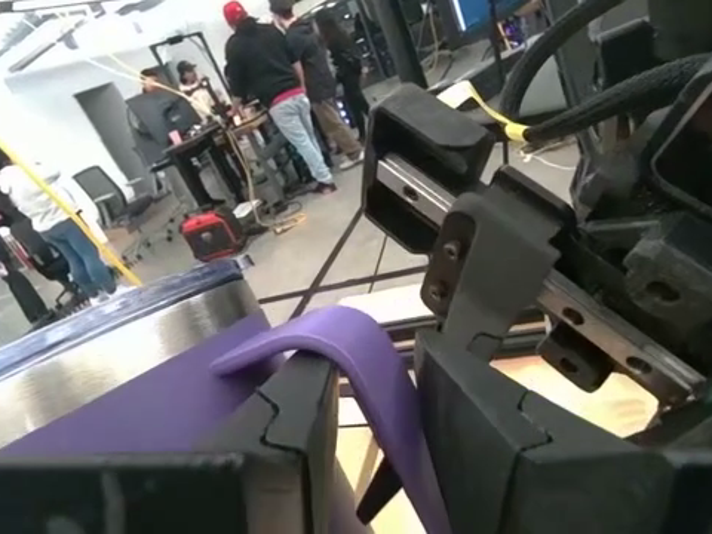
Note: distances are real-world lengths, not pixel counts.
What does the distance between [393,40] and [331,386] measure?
3.091 feet

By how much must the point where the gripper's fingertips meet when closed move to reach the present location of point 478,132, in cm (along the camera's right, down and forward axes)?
(2.9, -5.8, 2.7)

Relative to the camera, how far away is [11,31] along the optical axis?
4442 mm

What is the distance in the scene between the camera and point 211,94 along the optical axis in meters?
4.428

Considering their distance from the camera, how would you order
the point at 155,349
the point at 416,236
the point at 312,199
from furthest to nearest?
the point at 312,199, the point at 416,236, the point at 155,349

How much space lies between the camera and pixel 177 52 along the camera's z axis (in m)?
4.888

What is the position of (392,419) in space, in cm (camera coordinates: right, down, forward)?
(0.7, 2.9, 9.2)

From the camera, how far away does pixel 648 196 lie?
0.405 feet

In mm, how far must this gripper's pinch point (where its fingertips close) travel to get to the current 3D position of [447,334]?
37

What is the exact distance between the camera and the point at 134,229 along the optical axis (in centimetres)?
525.1

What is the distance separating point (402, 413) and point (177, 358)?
1.98 inches

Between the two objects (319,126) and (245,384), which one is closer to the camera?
(245,384)

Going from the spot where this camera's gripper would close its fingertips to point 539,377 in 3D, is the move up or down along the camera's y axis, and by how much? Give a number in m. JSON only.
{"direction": "down", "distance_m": 0.085}

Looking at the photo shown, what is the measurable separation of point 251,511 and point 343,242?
3.265m

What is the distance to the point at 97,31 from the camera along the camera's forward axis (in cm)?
467.4

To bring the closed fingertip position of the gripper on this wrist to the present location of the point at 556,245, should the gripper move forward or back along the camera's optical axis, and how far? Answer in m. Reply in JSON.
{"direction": "forward", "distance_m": 0.027}

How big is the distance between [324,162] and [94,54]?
266.6 cm

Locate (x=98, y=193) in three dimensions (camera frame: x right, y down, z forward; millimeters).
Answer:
(-2755, -785, 4995)

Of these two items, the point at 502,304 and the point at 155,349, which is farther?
the point at 502,304

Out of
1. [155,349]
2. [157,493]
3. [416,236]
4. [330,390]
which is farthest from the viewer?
[416,236]

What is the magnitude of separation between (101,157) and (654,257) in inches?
223.57

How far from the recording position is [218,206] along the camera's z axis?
4219mm

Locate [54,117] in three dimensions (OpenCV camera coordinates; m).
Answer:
(-3.062, -1.512, 4.703)

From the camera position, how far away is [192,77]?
4.520 m

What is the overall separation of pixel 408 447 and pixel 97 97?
5717 millimetres

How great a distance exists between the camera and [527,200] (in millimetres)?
135
